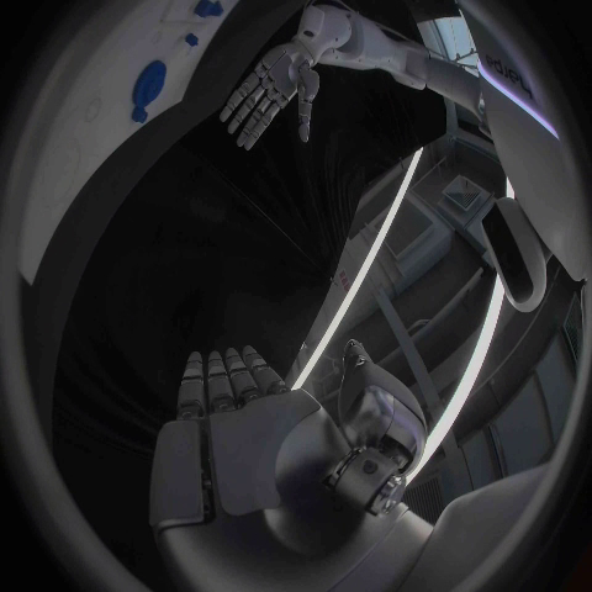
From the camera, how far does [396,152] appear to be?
3.562 feet

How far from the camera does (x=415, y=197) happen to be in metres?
2.136

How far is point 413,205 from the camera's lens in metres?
2.128

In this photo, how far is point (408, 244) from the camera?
203.2cm

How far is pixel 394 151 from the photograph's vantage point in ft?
3.560

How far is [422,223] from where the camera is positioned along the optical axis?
77.76 inches
